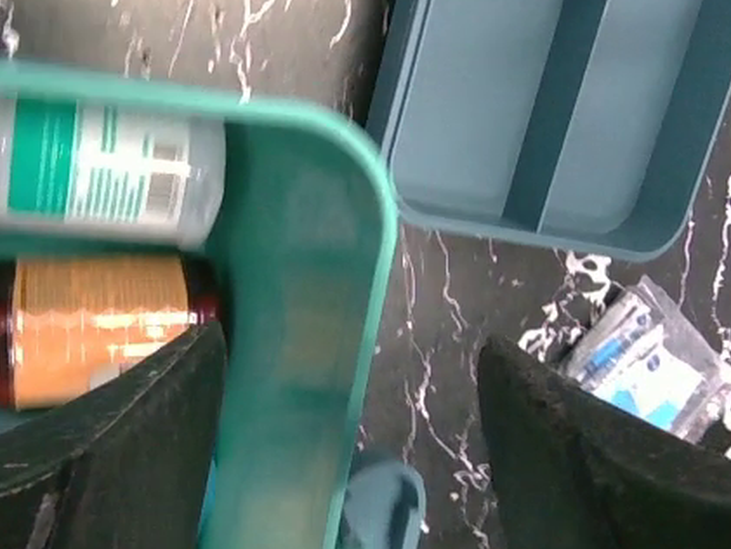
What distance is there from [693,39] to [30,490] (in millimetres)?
322

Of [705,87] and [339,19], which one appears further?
[705,87]

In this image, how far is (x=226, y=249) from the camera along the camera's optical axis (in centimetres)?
20.6

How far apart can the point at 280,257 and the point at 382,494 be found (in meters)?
0.07

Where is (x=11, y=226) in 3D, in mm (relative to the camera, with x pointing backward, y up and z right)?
(-183, 13, -96)

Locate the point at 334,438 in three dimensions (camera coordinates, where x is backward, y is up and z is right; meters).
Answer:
(-0.143, -0.034, -0.007)

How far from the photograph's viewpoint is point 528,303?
31.6cm

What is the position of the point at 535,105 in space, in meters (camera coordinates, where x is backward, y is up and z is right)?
(-0.279, 0.070, 0.070)

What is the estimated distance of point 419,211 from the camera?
0.25 metres

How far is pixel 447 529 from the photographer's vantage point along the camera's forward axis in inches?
13.48

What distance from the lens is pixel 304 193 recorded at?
0.513 feet

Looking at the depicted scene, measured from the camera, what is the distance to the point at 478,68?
10.36 inches

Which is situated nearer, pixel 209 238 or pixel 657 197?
pixel 209 238

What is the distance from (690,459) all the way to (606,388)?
0.27m

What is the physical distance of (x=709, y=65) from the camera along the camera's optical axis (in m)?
0.29

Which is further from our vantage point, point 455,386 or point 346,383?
point 455,386

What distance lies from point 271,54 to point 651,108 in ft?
0.58

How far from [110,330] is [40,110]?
64mm

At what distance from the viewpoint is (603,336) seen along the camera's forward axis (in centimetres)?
33.2

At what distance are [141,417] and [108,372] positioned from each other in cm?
11.1

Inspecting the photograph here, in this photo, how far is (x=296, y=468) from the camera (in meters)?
0.16

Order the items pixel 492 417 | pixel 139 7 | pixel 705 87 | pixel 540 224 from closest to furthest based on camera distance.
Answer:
pixel 492 417 → pixel 139 7 → pixel 540 224 → pixel 705 87

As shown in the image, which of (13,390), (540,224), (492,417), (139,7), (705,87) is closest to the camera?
(492,417)
